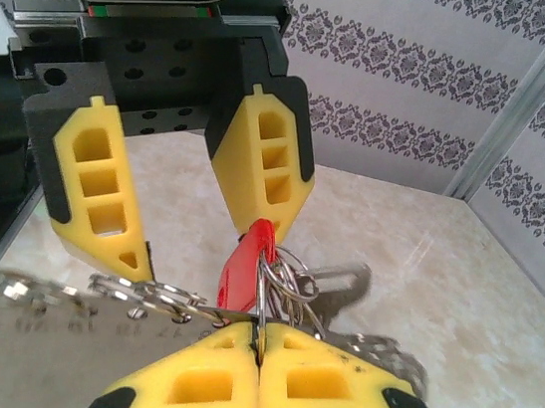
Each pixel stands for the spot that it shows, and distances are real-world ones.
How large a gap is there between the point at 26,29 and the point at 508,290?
0.65m

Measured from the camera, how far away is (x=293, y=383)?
0.07 meters

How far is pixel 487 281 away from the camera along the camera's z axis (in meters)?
0.58

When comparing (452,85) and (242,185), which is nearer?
(242,185)

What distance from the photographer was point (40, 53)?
0.413 ft

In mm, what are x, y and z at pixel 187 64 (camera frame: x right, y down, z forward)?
(-32, -53, 146)

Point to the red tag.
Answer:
[245,266]

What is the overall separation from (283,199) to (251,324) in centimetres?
6.8

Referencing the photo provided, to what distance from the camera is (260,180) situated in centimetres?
14.3

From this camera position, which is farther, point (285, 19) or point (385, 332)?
point (385, 332)

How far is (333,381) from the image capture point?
7.2 centimetres

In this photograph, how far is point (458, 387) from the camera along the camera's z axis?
0.40 m

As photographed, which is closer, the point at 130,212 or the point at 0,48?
the point at 130,212

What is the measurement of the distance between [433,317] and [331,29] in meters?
0.47

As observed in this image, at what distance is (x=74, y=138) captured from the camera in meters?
0.12

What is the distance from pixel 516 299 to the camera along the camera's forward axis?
22.50 inches

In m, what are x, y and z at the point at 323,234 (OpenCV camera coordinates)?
(0.069, 0.042, 0.542)

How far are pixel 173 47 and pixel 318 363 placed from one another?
114mm
